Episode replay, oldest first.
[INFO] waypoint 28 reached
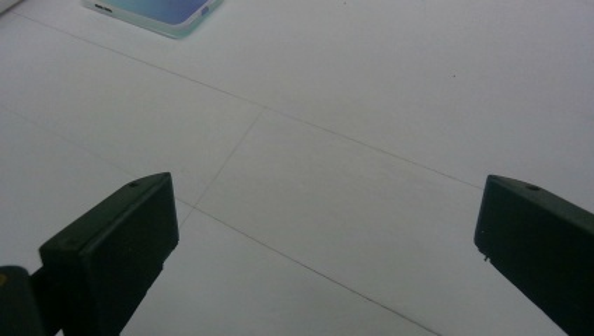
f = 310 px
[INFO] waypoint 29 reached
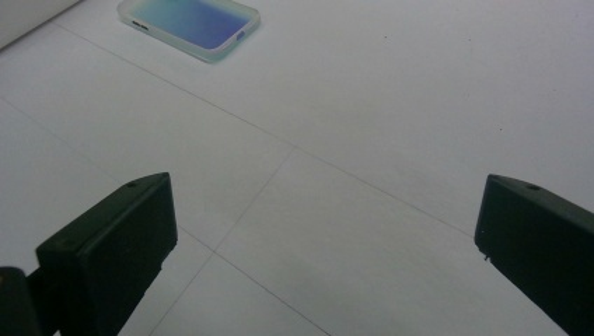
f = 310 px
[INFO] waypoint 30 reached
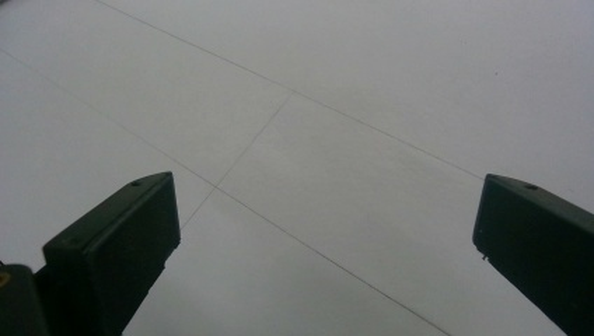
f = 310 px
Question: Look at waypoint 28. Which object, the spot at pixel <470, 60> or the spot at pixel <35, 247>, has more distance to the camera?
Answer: the spot at pixel <470, 60>

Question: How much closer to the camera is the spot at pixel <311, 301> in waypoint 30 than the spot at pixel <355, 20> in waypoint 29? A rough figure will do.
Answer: 13 cm

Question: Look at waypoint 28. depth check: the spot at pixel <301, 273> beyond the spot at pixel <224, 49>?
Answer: no

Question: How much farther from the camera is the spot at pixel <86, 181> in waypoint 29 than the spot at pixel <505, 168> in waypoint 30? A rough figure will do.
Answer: 4 cm

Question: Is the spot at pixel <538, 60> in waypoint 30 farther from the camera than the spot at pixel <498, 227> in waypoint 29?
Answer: yes

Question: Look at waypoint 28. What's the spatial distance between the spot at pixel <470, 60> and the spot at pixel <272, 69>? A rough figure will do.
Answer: 16 cm

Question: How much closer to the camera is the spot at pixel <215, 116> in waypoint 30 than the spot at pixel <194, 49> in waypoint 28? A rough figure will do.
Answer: 5 cm

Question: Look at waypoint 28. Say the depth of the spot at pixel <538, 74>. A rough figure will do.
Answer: 23 cm

